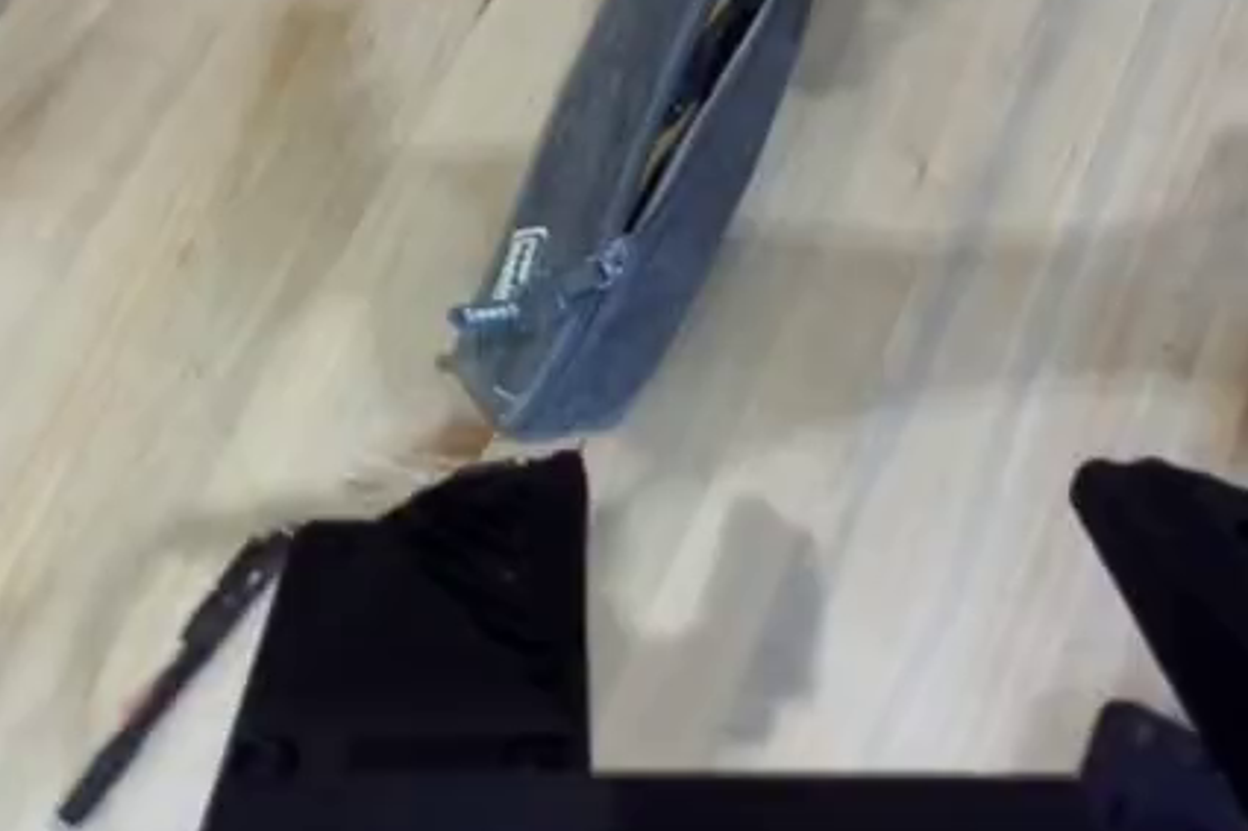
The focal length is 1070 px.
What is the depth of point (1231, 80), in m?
0.523
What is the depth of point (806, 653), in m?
0.445
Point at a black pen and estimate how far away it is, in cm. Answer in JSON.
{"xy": [218, 609], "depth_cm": 40.8}
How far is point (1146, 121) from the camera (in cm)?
51.2
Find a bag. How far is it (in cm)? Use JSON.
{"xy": [668, 107], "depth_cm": 38.1}
